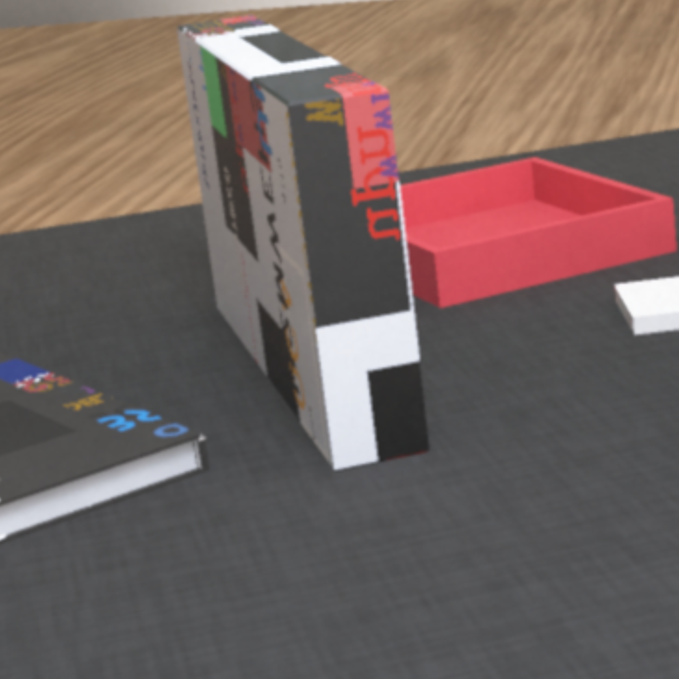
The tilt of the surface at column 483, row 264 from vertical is 0°.
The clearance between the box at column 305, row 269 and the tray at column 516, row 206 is 3.1 centimeters.
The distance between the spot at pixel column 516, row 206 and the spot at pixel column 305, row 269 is 25.3 centimeters.
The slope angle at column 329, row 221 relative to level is 90°.
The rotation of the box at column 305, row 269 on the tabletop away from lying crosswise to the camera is 76°.
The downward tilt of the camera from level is 17°.
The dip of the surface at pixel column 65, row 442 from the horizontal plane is 0°.
